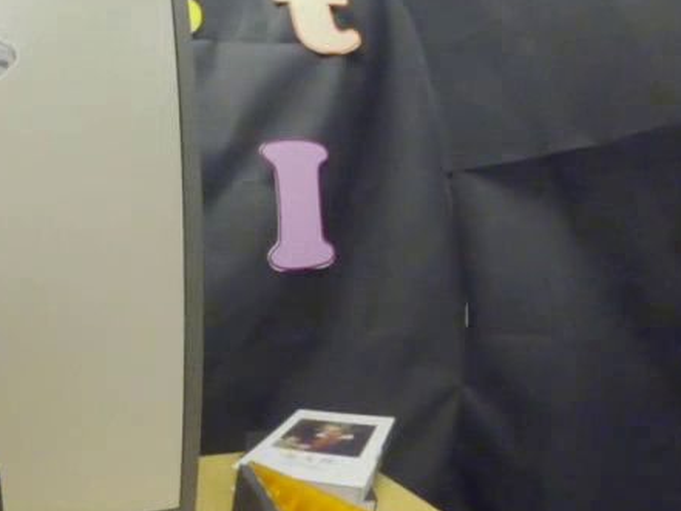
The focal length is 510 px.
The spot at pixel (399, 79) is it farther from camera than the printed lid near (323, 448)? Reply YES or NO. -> YES
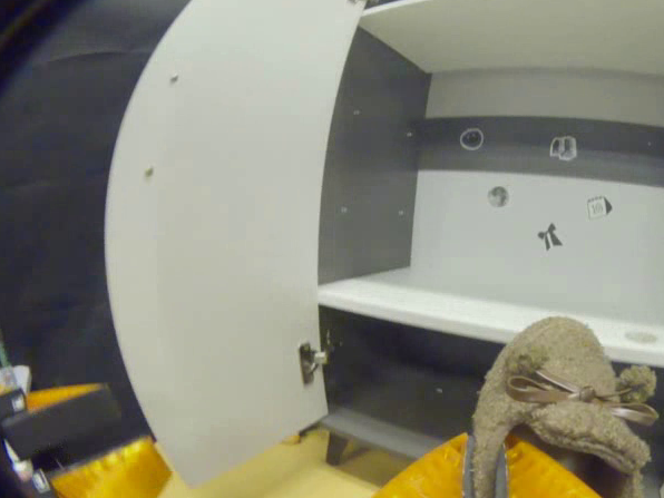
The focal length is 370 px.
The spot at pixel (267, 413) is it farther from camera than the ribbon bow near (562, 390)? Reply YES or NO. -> YES
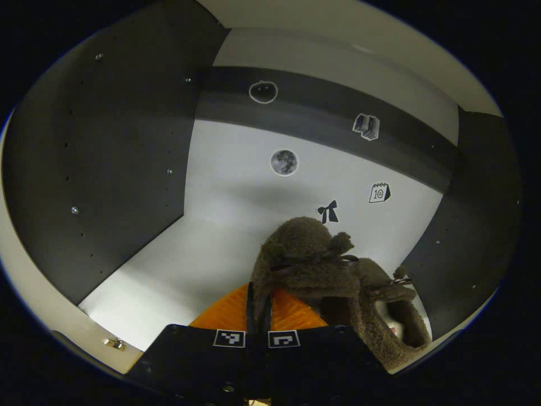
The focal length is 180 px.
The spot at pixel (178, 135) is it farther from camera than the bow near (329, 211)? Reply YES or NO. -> NO
